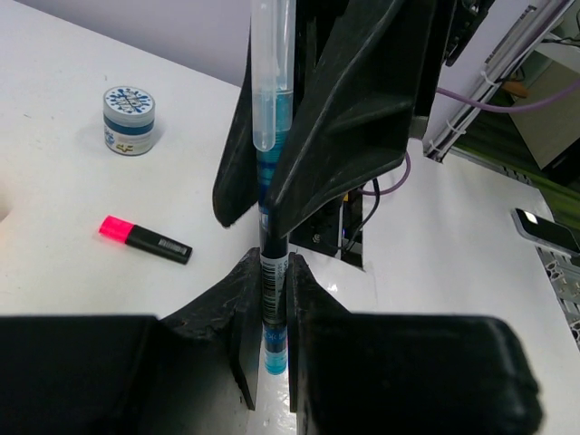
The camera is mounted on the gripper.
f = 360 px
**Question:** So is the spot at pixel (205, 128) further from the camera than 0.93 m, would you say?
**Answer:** no

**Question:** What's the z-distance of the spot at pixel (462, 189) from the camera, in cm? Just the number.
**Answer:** 73.7

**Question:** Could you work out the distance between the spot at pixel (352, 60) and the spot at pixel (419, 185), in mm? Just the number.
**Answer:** 635

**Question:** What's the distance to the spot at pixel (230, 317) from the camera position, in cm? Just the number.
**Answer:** 8.0

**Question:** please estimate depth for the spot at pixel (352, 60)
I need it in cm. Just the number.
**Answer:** 10.3

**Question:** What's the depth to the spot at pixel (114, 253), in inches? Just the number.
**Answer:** 15.8

